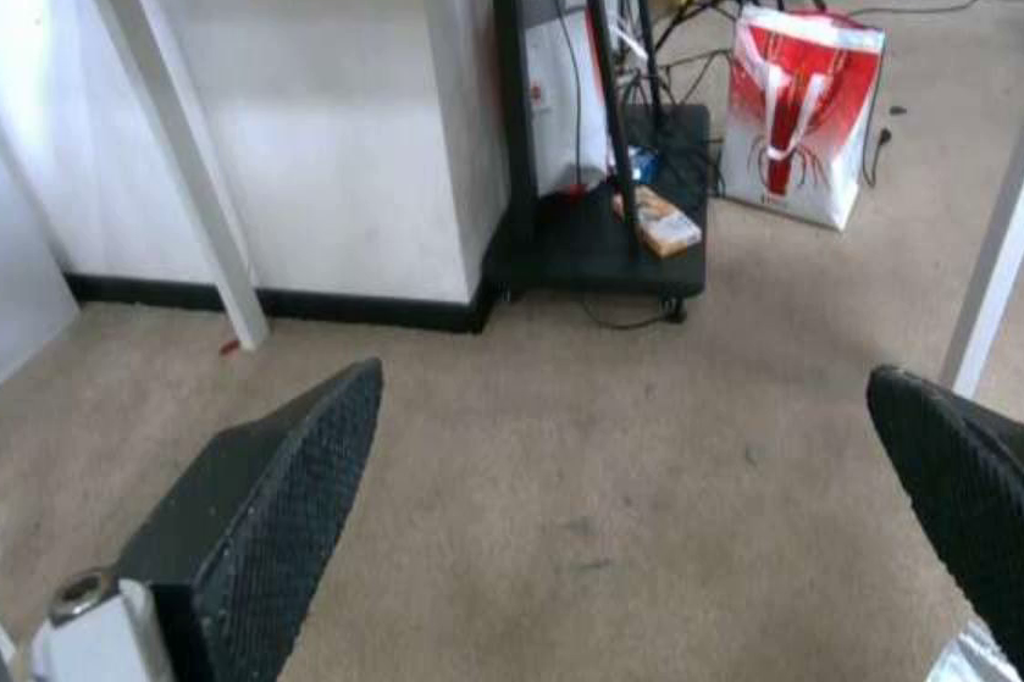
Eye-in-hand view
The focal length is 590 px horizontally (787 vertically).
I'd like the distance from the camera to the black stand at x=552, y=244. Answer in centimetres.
Depth: 112.4 centimetres.
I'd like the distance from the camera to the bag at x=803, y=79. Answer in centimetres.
Depth: 115.1 centimetres.
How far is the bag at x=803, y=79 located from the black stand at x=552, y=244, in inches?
Roughly 21.7 inches in a straight line.
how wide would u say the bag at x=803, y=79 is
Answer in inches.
Somewhere near 10.6 inches.
